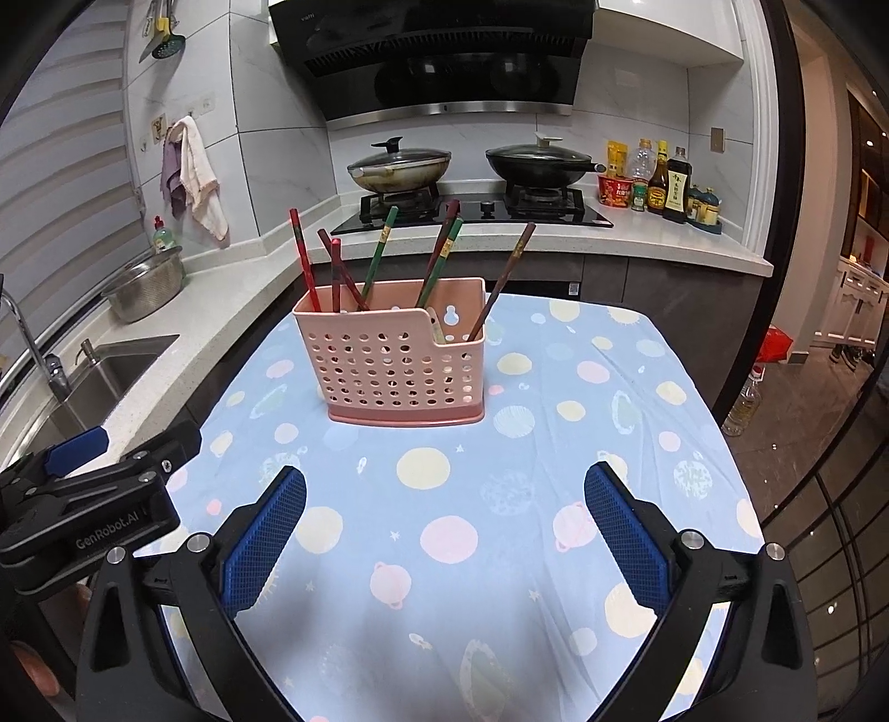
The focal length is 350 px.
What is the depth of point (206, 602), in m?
0.048
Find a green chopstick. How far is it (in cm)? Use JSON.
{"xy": [393, 211], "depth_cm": 31.3}
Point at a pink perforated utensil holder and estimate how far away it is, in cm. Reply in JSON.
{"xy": [381, 367], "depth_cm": 33.5}
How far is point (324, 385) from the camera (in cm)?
36.8
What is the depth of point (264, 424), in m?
0.387
